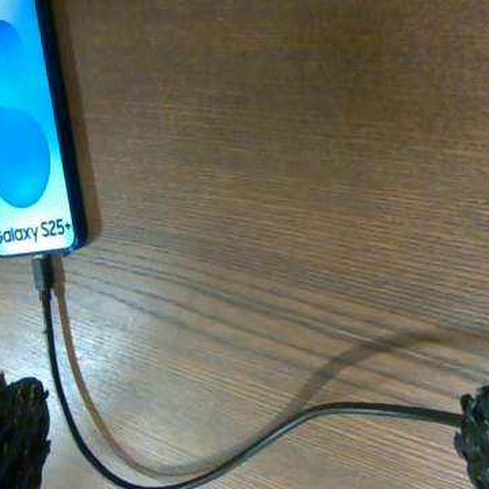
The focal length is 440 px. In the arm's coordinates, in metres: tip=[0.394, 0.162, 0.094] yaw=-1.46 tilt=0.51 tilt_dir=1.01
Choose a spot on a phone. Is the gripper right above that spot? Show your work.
Phone: at (4, 27)
Going straight down, the gripper lands at: (359, 300)
Error right in the picture ≈ -0.194 m
Error up in the picture ≈ 0.133 m
Picture right, in the arm's axes = (cos(yaw), sin(yaw)) = (cos(-1.46), sin(-1.46)) = (0.111, -0.994)
Picture up, in the arm's axes = (-sin(yaw), cos(yaw)) = (0.994, 0.111)
Move = error right × picture right + error up × picture up = -0.194 × (0.111, -0.994) + 0.133 × (0.994, 0.111) = (0.111, 0.208) m
Target = tip + move = (0.394, 0.162) + (0.111, 0.208) = (0.505, 0.370) m
Distance to move = √(0.111² + 0.208²) = 0.236 m
Lined up (within 0.02 m)? 0.236 ≥ 0.02, so no
